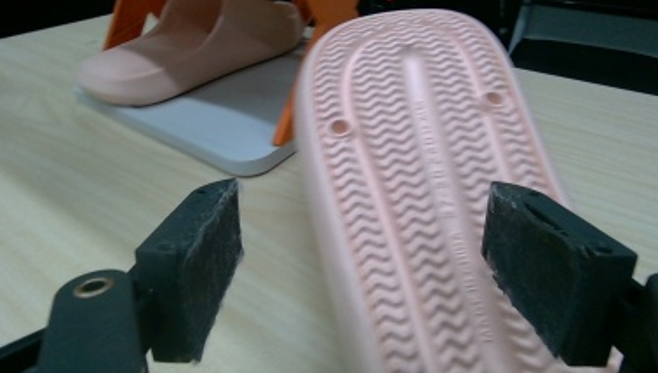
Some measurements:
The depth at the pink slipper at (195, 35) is 38.9 cm.
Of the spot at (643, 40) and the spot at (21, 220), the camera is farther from the spot at (643, 40).
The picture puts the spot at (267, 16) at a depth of 39.0 cm.
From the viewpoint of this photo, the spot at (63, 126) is 31.5 cm away.
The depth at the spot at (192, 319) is 6.9 cm.
